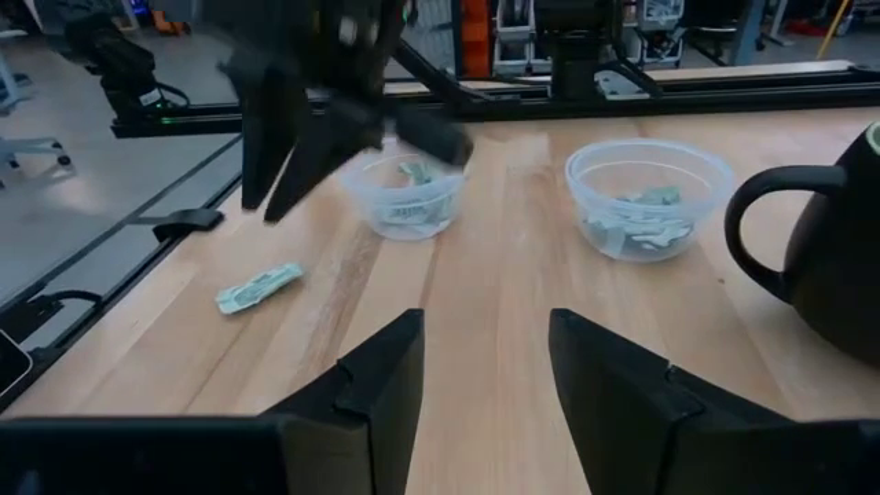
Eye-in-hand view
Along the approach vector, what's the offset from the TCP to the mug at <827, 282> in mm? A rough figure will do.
96
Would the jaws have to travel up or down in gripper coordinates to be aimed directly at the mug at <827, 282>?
down
